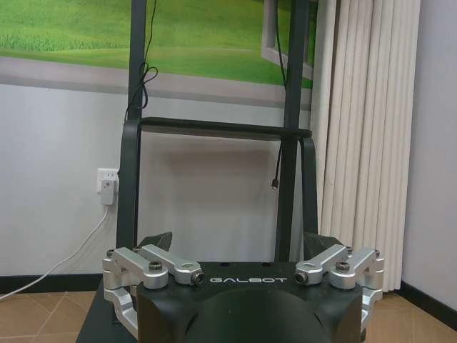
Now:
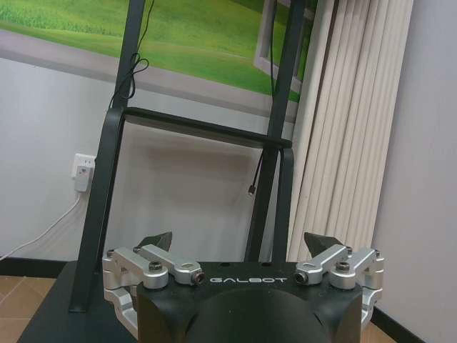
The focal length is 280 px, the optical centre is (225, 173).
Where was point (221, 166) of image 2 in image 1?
[240, 164]
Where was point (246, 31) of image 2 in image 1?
[250, 24]
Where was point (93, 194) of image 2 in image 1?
[121, 206]
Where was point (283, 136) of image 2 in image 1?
[300, 126]
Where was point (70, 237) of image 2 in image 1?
[103, 250]
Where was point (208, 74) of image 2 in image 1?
[217, 73]
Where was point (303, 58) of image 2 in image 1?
[312, 42]
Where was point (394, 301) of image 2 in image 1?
[437, 282]
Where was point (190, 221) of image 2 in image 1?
[216, 222]
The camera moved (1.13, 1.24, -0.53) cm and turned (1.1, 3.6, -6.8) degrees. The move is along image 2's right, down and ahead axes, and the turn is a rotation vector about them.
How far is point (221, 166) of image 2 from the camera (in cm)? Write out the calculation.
Match in image 1: (240, 164)
Lens distortion: small
Corrected for the turn = (240, 164) rotated by (-1.1, -3.6, 6.8) degrees = (223, 170)
Disparity in y = 170 − 166 = 4 px, too small to triangulate
Depth by eye ≈ 105.1 cm
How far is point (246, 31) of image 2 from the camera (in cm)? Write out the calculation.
Match in image 1: (250, 24)
Lens distortion: small
Corrected for the turn = (250, 24) rotated by (-1.1, -3.6, 6.8) degrees = (249, 35)
Disparity in y = 35 − 31 = 4 px, too small to triangulate
Depth by eye ≈ 102.5 cm
